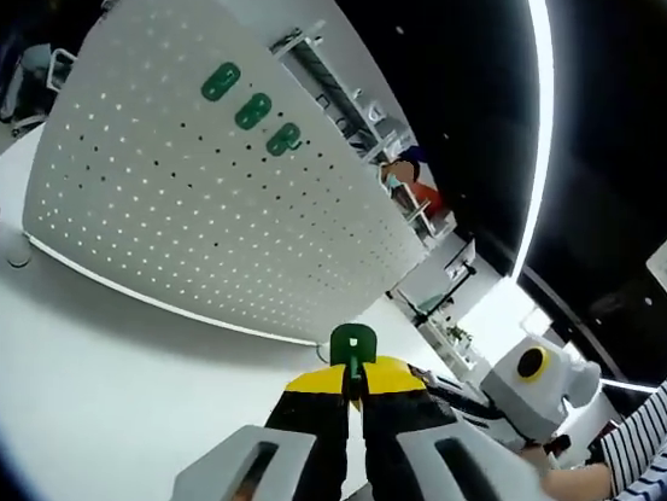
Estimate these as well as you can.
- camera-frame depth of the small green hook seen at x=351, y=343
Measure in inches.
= 5.1
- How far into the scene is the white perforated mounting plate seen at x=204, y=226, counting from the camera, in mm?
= 297
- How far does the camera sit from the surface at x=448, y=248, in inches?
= 202.9
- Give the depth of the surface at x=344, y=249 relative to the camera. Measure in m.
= 0.448
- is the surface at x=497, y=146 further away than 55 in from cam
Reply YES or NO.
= YES
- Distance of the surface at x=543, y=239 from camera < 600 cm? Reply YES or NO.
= YES
